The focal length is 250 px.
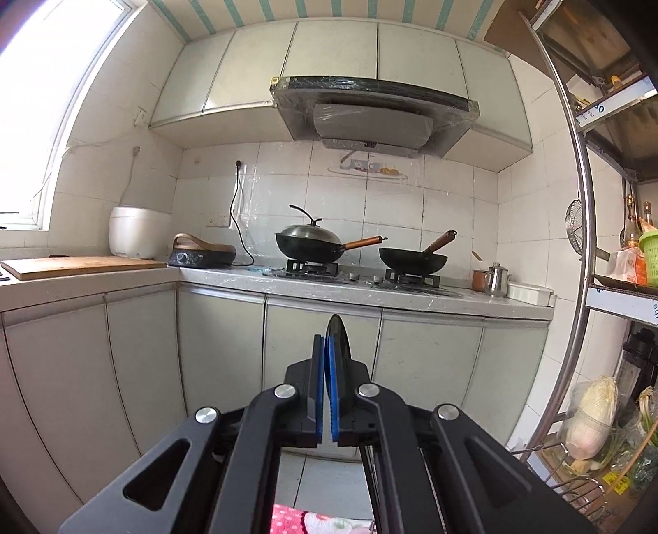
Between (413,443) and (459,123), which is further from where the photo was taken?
(459,123)

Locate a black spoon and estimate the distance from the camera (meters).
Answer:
(338, 335), 0.121 meters

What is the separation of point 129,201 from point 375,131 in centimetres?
138.8

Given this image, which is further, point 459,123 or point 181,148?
point 181,148

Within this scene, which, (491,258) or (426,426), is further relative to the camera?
(491,258)

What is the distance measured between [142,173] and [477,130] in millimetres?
1784

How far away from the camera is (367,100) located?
2.974 ft

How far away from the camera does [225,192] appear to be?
1414mm

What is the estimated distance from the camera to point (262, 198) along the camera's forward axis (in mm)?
1401

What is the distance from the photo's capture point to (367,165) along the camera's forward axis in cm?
134.0

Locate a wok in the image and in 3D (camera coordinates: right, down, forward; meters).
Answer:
[309,245], at (-0.073, -0.139, 1.039)

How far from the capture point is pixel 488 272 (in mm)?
1067

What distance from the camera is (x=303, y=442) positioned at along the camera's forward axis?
0.07m

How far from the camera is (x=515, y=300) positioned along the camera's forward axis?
902 millimetres

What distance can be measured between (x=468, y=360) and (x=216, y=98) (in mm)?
1660

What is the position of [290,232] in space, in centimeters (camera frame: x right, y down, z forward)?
(-15.5, -19.9, 106.7)

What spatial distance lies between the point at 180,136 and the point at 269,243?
0.93 meters

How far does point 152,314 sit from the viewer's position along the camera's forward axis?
2.411 feet

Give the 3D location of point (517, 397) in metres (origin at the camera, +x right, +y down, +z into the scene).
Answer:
(0.853, 0.531, 0.799)
